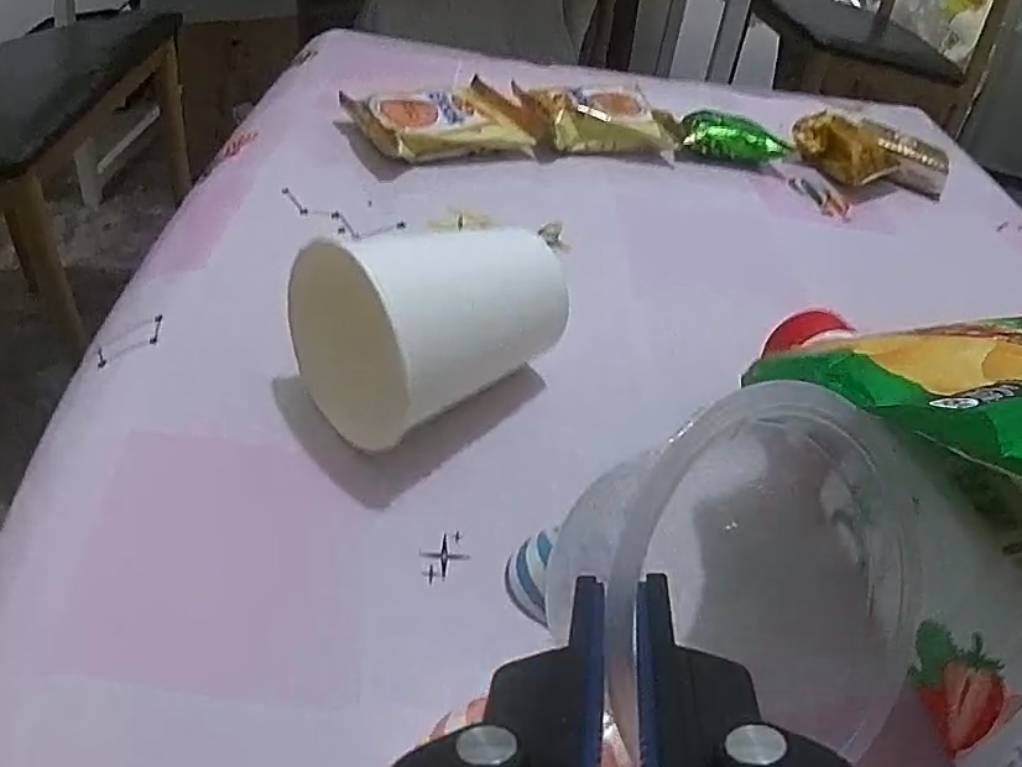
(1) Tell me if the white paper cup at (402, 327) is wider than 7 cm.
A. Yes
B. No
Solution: B
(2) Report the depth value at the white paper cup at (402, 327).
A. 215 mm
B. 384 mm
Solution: A
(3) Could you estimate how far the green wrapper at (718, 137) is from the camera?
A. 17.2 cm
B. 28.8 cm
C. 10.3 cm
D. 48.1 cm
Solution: D
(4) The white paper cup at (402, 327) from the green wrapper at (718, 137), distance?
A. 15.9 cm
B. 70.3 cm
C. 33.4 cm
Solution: C
